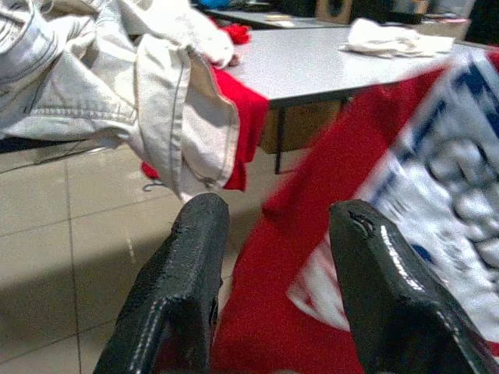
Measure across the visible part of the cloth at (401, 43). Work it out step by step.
Actual size ≈ 24.2 cm
Opposite edges: (349, 33), (447, 52)
Size in pixels = √((447 − 349)² + (52 − 33)²) = 100 px
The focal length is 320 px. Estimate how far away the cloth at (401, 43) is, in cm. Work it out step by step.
Distance from the camera = focal length × actual size / size in pixels = 320 × 24.2 / 100 = 77.4 cm
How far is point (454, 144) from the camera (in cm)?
23.0
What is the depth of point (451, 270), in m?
0.234
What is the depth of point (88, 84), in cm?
31.0
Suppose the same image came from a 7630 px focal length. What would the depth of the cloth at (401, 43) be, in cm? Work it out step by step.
Distance from the camera = focal length × actual size / size in pixels = 7630 × 24.2 / 100 = 1846.5 cm
